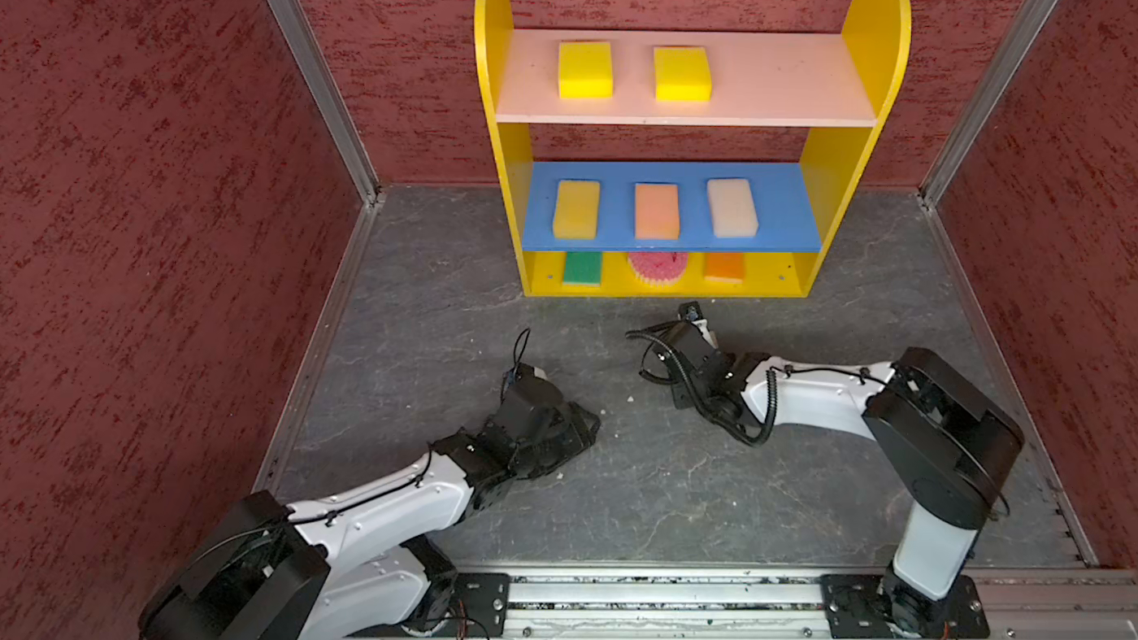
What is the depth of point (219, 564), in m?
0.432
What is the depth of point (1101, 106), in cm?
84.0
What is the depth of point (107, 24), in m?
0.638
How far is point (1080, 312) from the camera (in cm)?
87.0
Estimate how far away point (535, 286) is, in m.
1.064
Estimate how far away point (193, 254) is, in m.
0.764
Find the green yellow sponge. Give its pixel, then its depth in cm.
(582, 267), 107.1 cm
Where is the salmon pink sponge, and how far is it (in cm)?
(657, 205), 98.3 cm
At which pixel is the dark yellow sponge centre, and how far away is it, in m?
(576, 213), 0.980 m
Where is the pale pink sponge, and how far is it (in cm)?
(733, 206), 99.1 cm
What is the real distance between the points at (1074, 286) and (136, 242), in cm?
125.5
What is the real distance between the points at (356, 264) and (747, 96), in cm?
79.9
